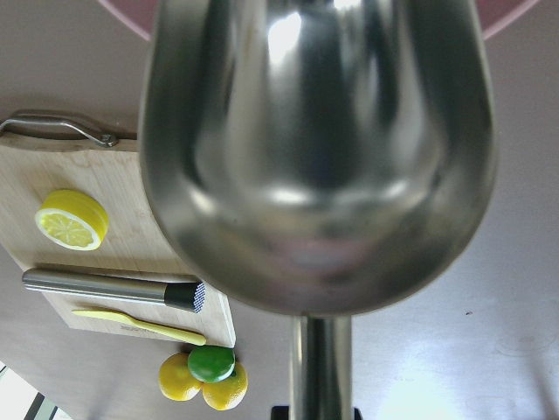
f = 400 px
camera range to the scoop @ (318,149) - 3.6 inches
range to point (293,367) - 3.3 inches
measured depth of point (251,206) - 3.5 inches
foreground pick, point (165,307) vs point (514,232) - point (514,232)
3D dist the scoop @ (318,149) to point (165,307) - 17.3 inches
